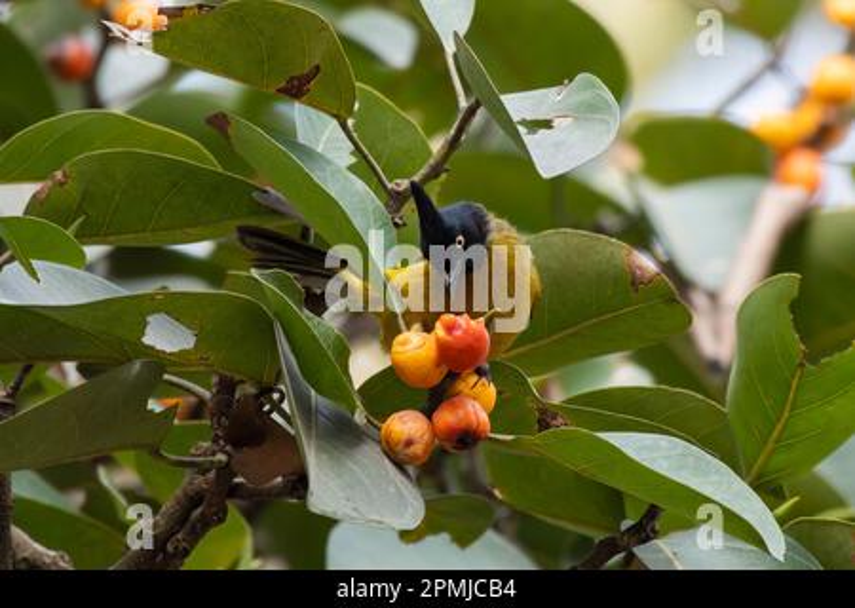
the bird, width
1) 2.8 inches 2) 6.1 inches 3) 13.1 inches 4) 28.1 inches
1) 2.8 inches
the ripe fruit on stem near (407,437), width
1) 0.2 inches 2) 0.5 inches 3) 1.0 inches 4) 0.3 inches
3) 1.0 inches
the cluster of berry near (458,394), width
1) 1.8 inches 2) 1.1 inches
1) 1.8 inches
